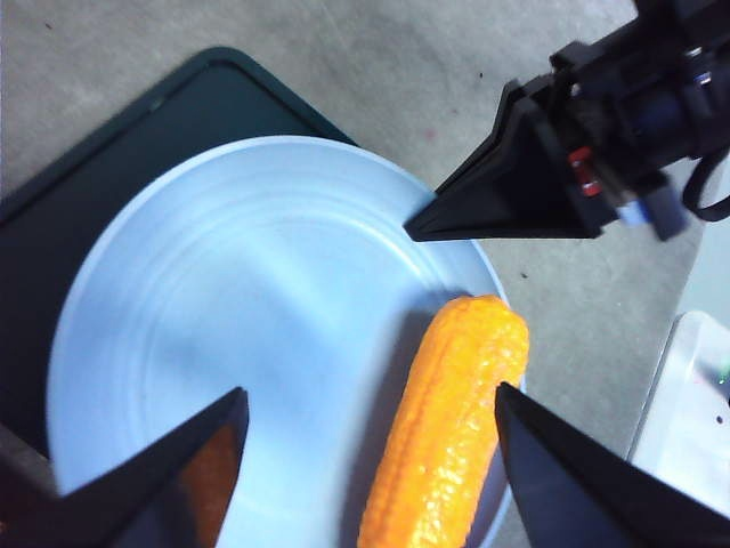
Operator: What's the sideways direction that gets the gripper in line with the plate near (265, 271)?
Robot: Left
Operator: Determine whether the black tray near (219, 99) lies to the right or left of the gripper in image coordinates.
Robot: Left
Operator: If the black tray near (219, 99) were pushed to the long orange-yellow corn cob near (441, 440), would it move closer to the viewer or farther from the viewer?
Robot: Closer
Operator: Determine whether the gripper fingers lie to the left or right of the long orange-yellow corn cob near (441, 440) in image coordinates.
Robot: Left
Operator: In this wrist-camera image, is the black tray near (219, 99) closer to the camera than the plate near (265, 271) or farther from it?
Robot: Farther
